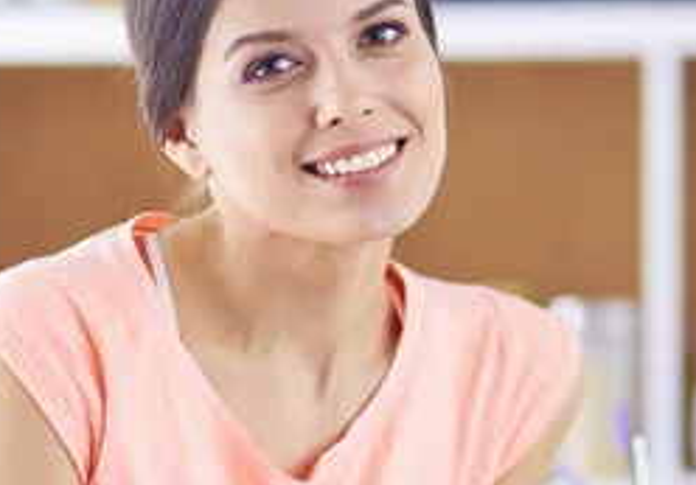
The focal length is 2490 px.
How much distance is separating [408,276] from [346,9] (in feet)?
0.83

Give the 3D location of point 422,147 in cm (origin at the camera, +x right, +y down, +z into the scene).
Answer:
(5, -7, 172)

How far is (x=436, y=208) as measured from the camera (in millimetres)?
4113

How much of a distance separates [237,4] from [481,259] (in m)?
2.42

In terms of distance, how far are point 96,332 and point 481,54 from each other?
7.08ft

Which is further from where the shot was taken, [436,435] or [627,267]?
[627,267]

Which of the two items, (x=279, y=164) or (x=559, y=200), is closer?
(x=279, y=164)

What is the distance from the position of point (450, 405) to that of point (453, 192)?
2269 millimetres

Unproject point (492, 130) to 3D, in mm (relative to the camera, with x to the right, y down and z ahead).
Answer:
(236, -183, 4093)

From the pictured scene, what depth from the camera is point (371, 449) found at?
1771mm

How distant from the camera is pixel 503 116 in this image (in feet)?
13.4

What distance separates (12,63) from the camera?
12.8ft

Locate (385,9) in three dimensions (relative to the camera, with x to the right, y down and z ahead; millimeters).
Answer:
(26, -162, 1737)

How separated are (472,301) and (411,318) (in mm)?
81

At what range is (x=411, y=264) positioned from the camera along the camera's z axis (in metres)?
4.13

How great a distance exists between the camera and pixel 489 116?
4.09 metres

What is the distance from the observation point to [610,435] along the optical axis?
385 centimetres

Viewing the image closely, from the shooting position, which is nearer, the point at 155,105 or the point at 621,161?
the point at 155,105

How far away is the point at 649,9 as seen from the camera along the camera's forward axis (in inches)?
147

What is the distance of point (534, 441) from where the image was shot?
1893 millimetres

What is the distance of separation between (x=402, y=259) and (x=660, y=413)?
601 mm
